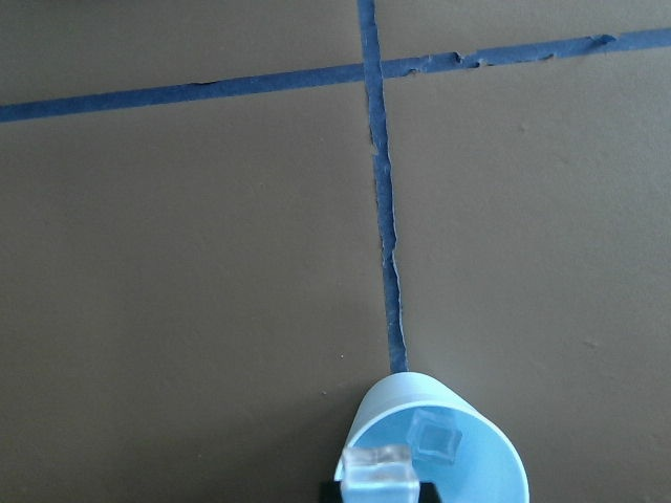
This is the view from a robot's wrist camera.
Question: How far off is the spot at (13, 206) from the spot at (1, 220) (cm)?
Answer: 1.1 cm

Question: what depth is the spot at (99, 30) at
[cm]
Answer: 27.9 cm

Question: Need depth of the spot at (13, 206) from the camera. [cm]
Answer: 28.5 cm

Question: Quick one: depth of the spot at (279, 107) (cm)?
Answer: 27.5 cm

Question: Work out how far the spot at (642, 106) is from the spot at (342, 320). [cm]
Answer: 20.2 cm

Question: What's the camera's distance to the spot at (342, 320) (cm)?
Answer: 27.5 cm

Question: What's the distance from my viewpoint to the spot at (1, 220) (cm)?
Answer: 28.5 cm

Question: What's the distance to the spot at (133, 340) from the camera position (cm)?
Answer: 28.3 cm

